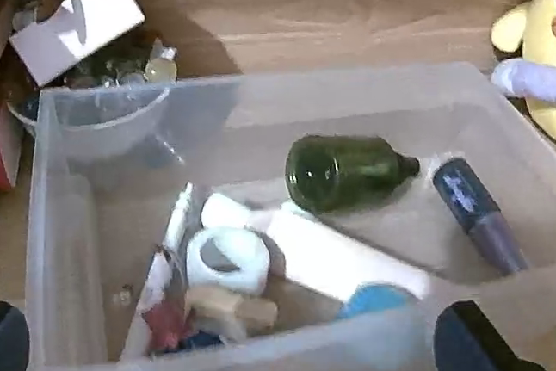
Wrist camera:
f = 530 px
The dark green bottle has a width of 4 cm.
